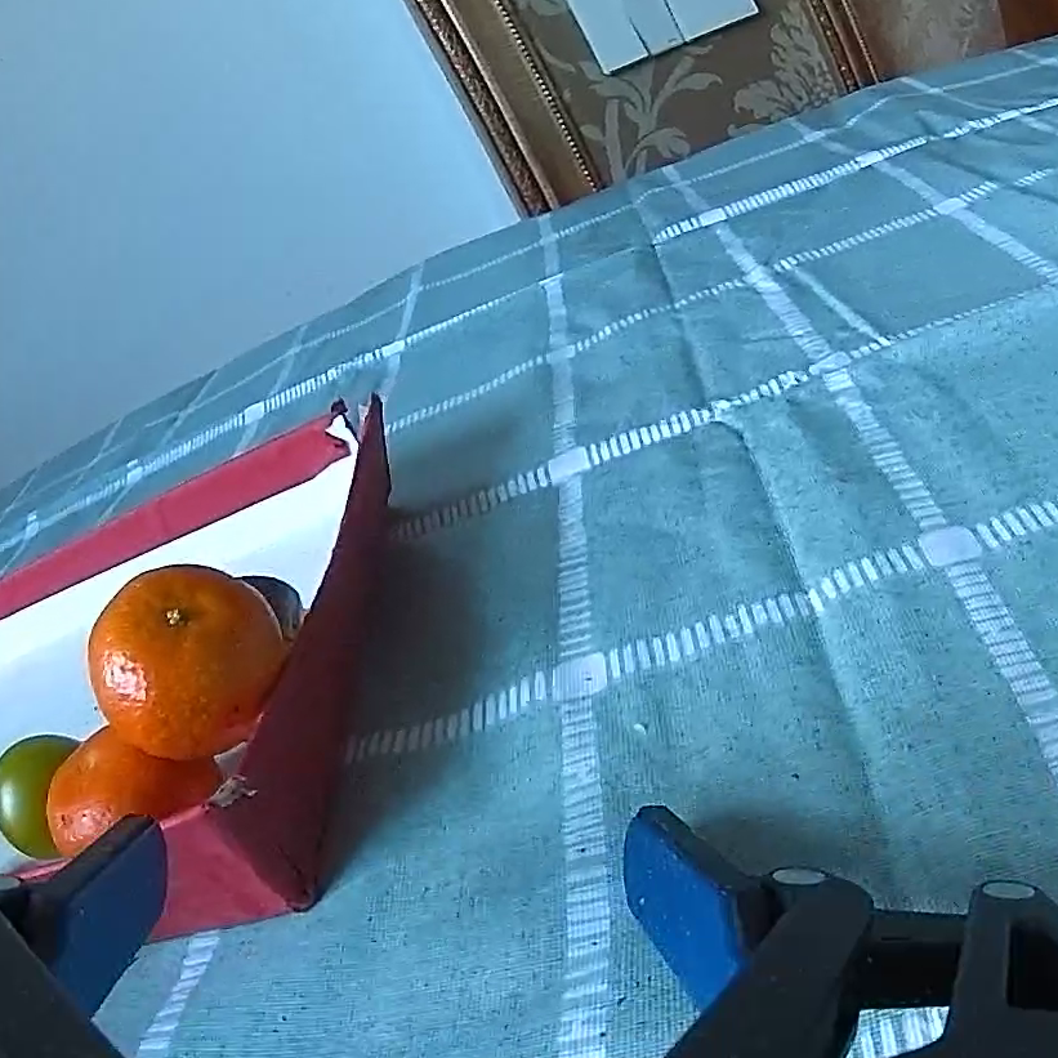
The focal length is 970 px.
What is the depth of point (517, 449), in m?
0.33
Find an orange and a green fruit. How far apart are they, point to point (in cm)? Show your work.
Orange: at (188, 646), depth ≈ 20.0 cm
Green fruit: at (17, 791), depth ≈ 24.3 cm
Difference across the image ≈ 7.2 cm
Depth difference = 24.3 − 20.0 = 4.3 cm
Total distance = √(difference across the image² + depth difference²) = √(7.2² + 4.3²) = 8.4 cm
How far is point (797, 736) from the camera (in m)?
0.17
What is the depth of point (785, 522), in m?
0.22
